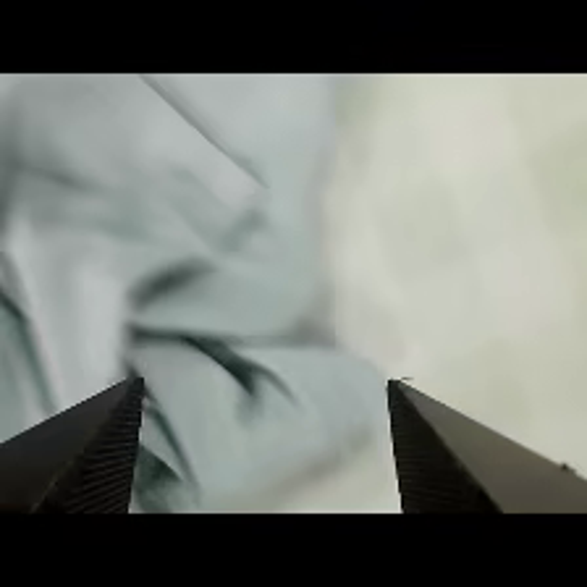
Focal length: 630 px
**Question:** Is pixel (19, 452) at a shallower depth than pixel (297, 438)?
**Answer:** yes

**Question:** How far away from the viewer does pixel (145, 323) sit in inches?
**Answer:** About 13.1 in.

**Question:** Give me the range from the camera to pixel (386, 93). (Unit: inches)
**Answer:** Close to 12.1 in.

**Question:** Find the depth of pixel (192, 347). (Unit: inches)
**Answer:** 13.0 in or so.

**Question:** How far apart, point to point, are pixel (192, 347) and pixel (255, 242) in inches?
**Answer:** My estimate is 2.5 in.

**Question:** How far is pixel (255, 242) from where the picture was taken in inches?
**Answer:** About 12.7 in from the camera.

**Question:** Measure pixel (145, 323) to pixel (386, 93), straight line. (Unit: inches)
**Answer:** I get 6.7 in.

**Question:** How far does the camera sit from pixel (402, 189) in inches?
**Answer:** Its depth is about 12.2 in.

